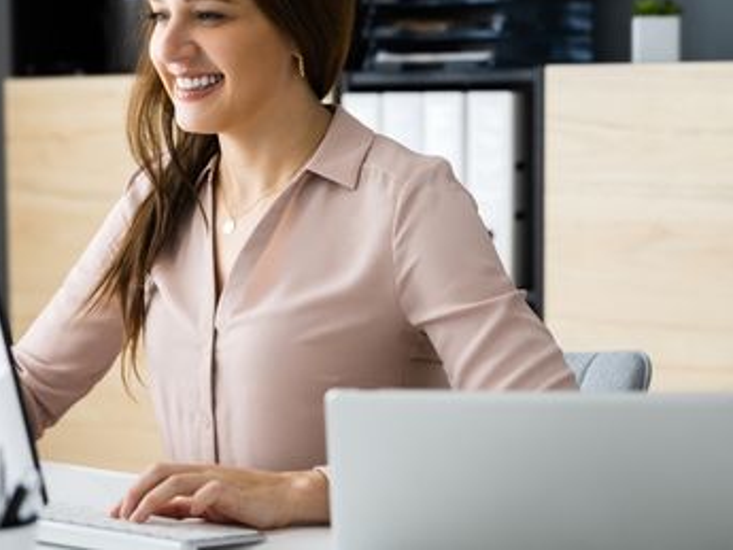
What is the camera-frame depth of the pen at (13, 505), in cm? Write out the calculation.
Opposite edges: (19, 484), (10, 526)
Actual size across the view ≈ 3.9 cm
Size in the image = √((19 − 10)² + (526 − 484)²) = 43 px
Focal length ≈ 2740 px
Depth = focal length × actual size / size in the image = 2740 × 3.9 / 43 = 248.5 cm
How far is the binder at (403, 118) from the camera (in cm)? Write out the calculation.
Opposite edges: (411, 92), (411, 149)
Actual size across the view ≈ 9.4 cm
Size in the image = 149 − 92 = 57 px
Depth = focal length × actual size / size in the image = 2740 × 9.4 / 57 = 451.9 cm
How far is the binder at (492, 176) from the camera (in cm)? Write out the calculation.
Opposite edges: (515, 92), (515, 281)
Actual size across the view ≈ 30.4 cm
Size in the image = 281 − 92 = 189 px
Depth = focal length × actual size / size in the image = 2740 × 30.4 / 189 = 440.7 cm
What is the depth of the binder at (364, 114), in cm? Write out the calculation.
Opposite edges: (342, 105), (381, 105)
Actual size across the view ≈ 6.5 cm
Size in the image = 381 − 342 = 39 px
Depth = focal length × actual size / size in the image = 2740 × 6.5 / 39 = 456.7 cm
